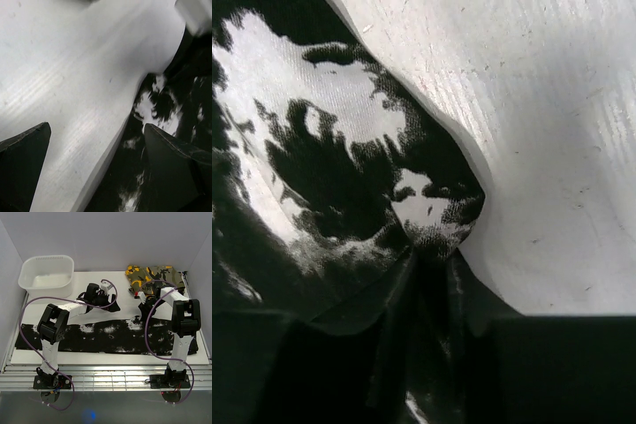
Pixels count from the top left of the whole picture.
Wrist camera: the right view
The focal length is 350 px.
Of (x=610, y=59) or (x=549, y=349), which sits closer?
(x=549, y=349)

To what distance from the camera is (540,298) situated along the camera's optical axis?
0.499ft

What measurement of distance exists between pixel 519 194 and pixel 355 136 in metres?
0.071

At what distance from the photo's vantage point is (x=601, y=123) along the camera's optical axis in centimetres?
11.8

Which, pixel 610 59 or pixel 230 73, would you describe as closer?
pixel 610 59

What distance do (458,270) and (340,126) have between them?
2.99 inches

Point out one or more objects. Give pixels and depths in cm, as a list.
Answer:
- trousers (298, 159): 14.9 cm

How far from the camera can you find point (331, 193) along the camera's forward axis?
5.98 inches

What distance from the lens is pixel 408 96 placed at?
5.37 inches

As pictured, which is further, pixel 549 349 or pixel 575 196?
pixel 575 196

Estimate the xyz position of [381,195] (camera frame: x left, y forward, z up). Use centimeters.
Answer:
(1.8, 14.8, 0.7)

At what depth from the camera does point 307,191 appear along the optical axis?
0.502 feet

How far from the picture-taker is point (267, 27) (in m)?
0.137

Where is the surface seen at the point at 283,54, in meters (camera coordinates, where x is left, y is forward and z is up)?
(0.054, 0.139, 0.061)

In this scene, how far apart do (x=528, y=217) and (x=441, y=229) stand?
0.120 feet

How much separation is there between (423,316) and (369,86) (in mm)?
100

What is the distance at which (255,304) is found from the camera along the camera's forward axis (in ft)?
0.649

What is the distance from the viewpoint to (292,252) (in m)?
0.175
